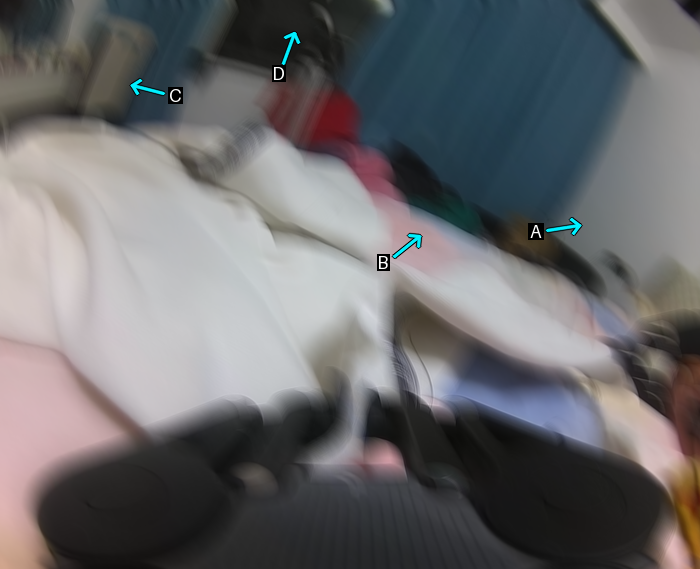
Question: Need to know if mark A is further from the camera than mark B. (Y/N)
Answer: Y.

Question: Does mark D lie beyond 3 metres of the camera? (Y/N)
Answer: N.

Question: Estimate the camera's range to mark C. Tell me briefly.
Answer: It's about 1.13 metres away.

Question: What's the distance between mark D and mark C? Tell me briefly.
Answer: approx 0.91 metres

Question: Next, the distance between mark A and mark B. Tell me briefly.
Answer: Best guess: 1.83 metres.

